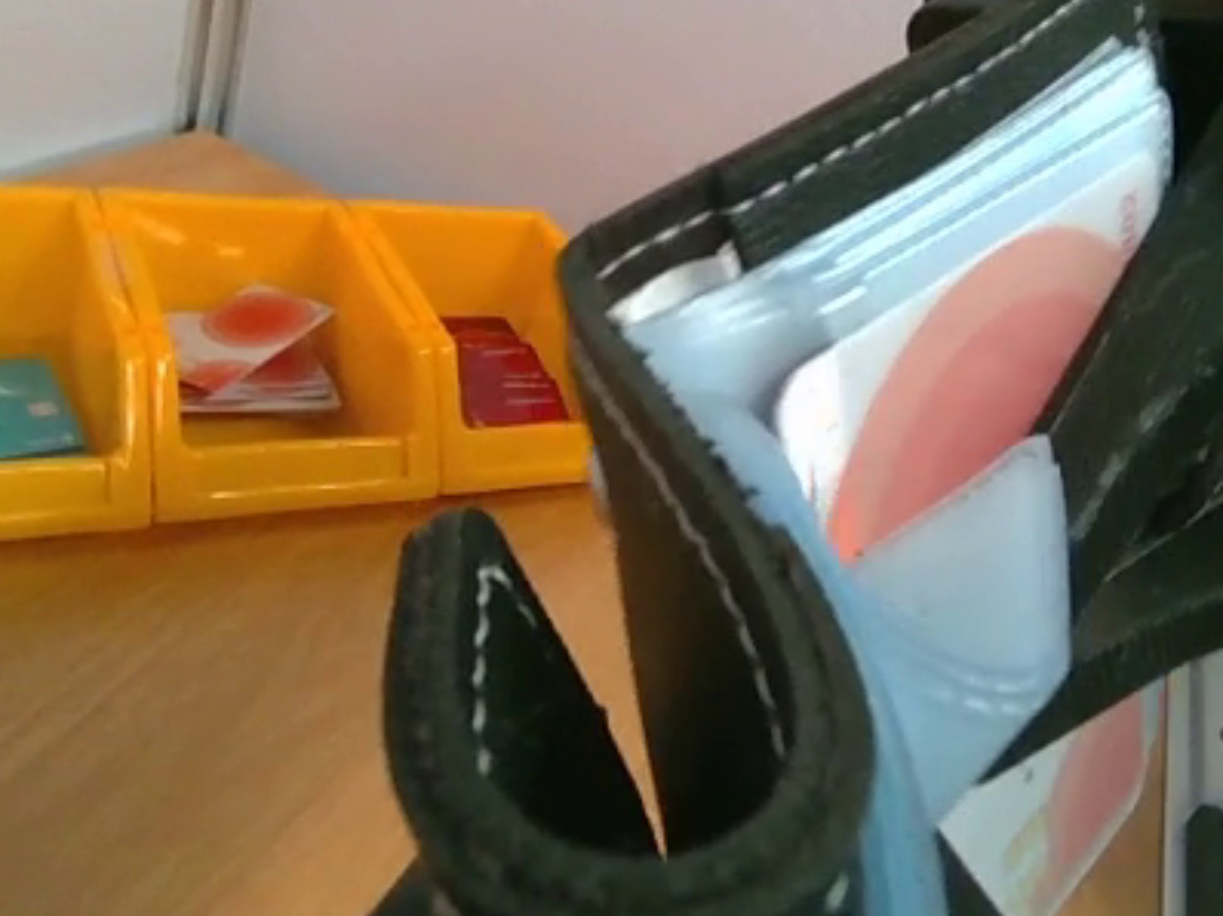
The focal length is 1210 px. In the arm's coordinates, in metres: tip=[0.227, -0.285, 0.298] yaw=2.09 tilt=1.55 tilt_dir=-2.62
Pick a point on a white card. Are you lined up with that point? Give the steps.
White card: at (938, 379)
Going straight down, the gripper lands at: (689, 764)
Gap right in the picture ≈ 0.013 m
Gap up in the picture ≈ 0.023 m
Picture right, in the arm's axes = (cos(yaw), sin(yaw)) = (cos(2.09), sin(2.09)) = (-0.496, 0.868)
Picture up, in the arm's axes = (-sin(yaw), cos(yaw)) = (-0.868, -0.496)
Move = gap right * picture right + gap up * picture up = 0.013 * (-0.496, 0.868) + 0.023 * (-0.868, -0.496) = (-0.026, 0.000) m
Goal = tip + move = (0.227, -0.285) + (-0.026, 0.000) = (0.201, -0.285) m
Length of the move = sqrt((-0.026)^2 + 0.000^2) = 0.026 m
Lined up (within 0.02 m)? 0.026 >= 0.02, so no
